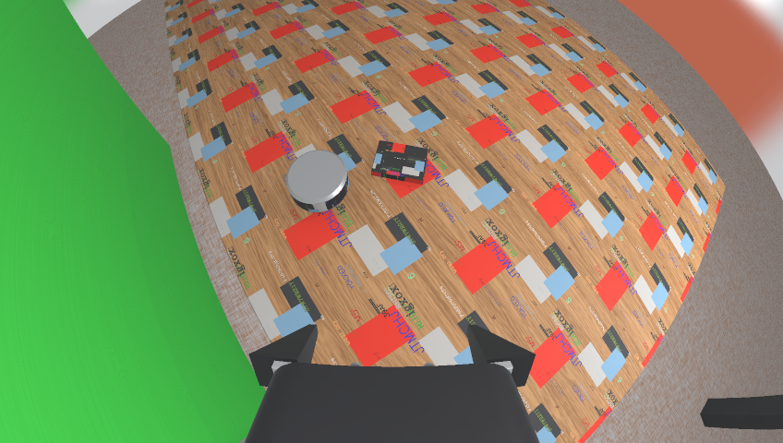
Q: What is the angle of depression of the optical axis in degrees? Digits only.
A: 68
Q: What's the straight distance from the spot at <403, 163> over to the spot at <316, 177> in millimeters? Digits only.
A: 124
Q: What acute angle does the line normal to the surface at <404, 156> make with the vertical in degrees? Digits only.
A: 0
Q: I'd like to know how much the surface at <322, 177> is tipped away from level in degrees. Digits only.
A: 0
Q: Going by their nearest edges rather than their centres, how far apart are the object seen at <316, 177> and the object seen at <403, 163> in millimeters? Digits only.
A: 33
